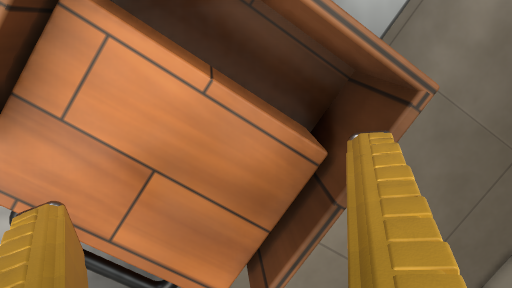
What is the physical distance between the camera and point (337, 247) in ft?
4.089

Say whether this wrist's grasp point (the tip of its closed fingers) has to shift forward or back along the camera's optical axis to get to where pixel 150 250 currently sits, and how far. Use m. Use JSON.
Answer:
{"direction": "forward", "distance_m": 0.049}

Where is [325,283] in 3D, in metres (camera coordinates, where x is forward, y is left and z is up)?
(1.287, -0.239, -0.480)

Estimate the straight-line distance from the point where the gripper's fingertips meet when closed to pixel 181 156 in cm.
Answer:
4.3

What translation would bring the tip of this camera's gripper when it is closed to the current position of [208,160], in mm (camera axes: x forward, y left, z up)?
(36, 7, 13)

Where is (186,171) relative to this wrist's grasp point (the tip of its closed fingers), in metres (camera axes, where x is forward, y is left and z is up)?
(0.036, 0.019, 0.007)

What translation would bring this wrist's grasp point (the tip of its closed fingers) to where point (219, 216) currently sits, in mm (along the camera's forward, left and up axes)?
(47, 3, -19)

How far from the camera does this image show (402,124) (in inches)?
7.06

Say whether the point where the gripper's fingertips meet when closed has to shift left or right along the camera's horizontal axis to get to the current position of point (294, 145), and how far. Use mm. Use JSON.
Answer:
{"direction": "right", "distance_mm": 40}

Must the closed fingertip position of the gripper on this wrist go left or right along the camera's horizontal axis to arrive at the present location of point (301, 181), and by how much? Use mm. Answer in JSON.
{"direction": "right", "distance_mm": 44}

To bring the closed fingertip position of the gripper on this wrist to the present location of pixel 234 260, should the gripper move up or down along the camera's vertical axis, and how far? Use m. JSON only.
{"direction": "down", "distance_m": 0.048}

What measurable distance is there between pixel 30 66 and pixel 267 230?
0.150 m

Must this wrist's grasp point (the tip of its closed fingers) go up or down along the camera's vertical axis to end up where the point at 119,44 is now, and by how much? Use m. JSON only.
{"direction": "up", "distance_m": 0.070}

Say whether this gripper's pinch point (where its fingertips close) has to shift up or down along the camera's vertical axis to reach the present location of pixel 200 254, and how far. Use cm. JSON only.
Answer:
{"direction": "down", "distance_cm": 4.3}

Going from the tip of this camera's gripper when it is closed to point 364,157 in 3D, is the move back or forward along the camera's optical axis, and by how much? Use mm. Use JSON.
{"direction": "back", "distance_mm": 30}

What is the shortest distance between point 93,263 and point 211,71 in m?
0.138

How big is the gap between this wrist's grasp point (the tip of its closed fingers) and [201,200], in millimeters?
45

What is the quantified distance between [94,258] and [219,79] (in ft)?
0.445

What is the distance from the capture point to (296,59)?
0.805ft

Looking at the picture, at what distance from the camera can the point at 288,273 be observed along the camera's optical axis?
0.650 feet
